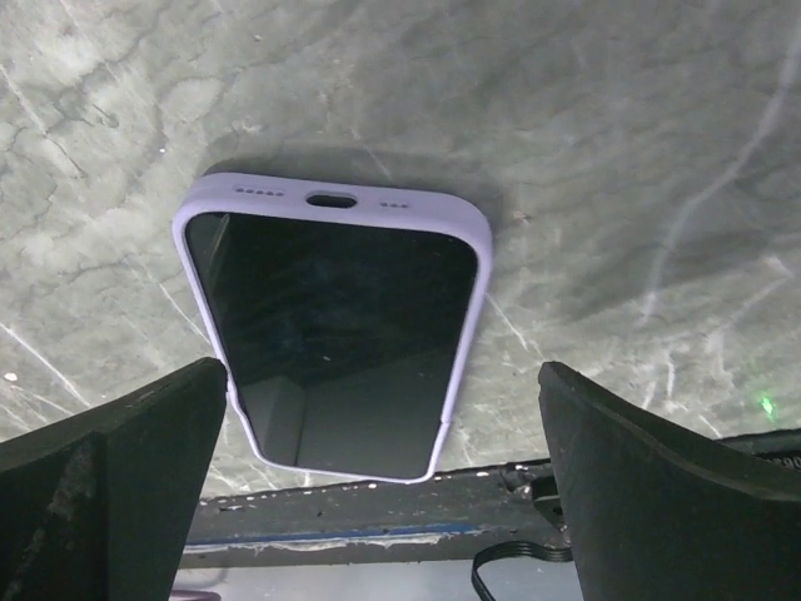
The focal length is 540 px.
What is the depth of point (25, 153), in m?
0.131
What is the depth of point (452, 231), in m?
0.120
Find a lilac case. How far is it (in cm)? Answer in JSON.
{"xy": [223, 193], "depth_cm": 12.1}
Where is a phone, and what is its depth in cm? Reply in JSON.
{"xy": [337, 269], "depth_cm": 13.4}
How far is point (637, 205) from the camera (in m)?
0.123
